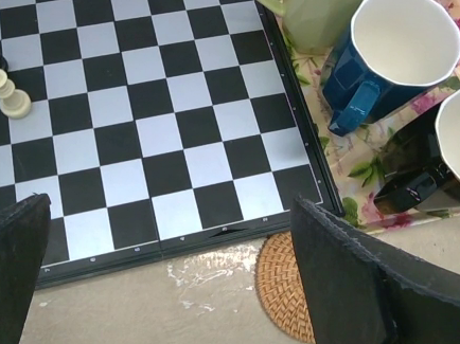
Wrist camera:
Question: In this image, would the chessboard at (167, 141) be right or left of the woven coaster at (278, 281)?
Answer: left

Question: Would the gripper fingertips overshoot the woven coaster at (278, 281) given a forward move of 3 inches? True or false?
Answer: True.

